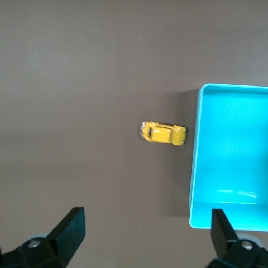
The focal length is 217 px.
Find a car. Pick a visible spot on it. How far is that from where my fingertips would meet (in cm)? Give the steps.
Where the fingertips would meet: at (150, 213), depth ≈ 16.4 cm
Car: at (163, 134), depth ≈ 51.1 cm
Ahead = object depth - fingertip depth = 51.1 - 16.4 = 34.7 cm
Right of the fingertips ≈ 0.8 cm
Down from the fingertips ≈ -6.1 cm
Straight-line distance = √(ahead² + right² + down²) = √(34.7² + 0.8² + (-6.1)²) = 35.2 cm
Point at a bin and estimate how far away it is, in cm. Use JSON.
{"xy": [195, 156], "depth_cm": 47.4}
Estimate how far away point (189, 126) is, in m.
0.539
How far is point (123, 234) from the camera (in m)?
0.604
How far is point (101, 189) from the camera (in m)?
0.576
